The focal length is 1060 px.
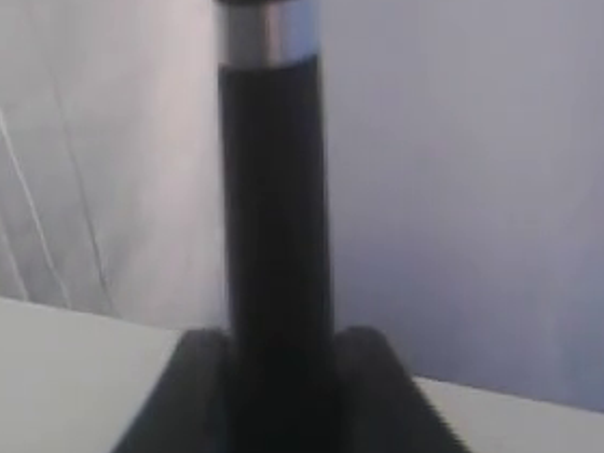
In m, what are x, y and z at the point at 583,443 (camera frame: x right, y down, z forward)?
(0.140, 0.107, 0.552)

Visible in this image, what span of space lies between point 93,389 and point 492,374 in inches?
9.76

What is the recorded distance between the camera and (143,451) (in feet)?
0.303

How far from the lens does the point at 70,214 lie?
78.8 cm

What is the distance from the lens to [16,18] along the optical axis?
2.282 ft

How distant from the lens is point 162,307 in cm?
79.7

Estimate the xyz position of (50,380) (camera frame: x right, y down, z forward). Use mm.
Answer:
(-150, 92, 643)

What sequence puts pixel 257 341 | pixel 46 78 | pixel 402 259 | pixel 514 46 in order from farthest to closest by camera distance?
pixel 46 78 > pixel 402 259 > pixel 514 46 > pixel 257 341

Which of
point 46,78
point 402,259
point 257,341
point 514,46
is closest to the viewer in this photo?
point 257,341

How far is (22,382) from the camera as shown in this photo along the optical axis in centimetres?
64.4

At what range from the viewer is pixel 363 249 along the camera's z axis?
67.4 cm

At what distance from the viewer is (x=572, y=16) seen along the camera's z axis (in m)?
0.525

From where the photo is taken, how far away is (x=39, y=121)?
745 millimetres

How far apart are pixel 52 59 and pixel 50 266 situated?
197mm

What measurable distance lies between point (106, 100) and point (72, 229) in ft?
0.444

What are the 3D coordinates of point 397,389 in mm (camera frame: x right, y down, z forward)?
(9, 15, 102)

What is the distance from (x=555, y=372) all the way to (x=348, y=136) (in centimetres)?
19.1

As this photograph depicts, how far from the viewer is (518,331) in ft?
2.156

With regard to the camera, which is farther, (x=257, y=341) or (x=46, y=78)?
(x=46, y=78)

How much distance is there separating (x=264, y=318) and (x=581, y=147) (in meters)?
0.494

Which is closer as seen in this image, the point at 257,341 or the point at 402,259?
the point at 257,341

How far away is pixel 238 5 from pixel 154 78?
0.591m
